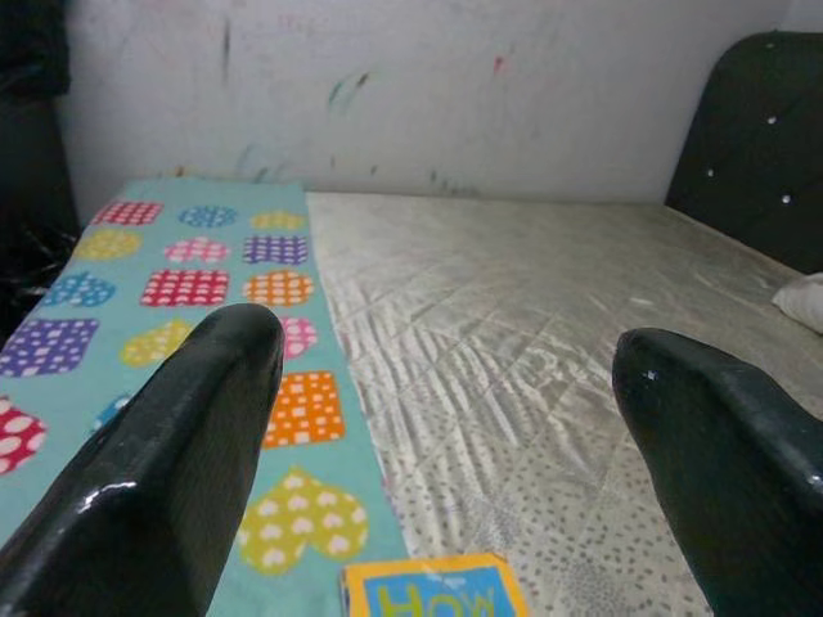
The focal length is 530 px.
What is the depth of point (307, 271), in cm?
95.4
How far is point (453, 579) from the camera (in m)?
0.464
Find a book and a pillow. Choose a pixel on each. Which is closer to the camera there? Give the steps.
Book: at (464, 585), depth ≈ 45.9 cm
Pillow: at (799, 298), depth ≈ 105.2 cm
Comparison: 45.9 < 105.2
Closer: book
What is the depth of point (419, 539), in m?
0.505
